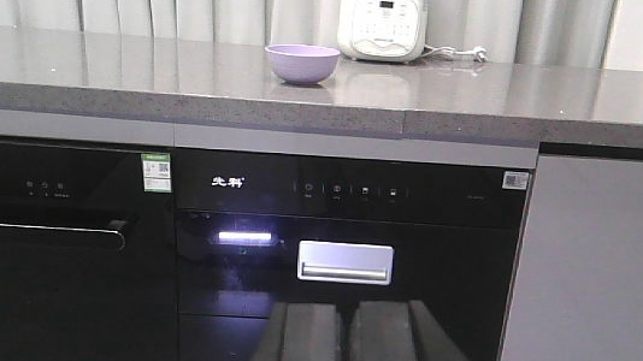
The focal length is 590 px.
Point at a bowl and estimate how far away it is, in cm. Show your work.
Pixel: (296, 63)
Edges: (271, 64), (336, 64)
Span in pixels = 336 - 271 = 65 px
True span: about 11.2 cm
Distance = focal length * true span / span in pixels = 590 * 11.2 / 65 = 101.7 cm
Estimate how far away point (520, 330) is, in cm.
109.0
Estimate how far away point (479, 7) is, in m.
1.49
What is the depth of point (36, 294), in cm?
104.0
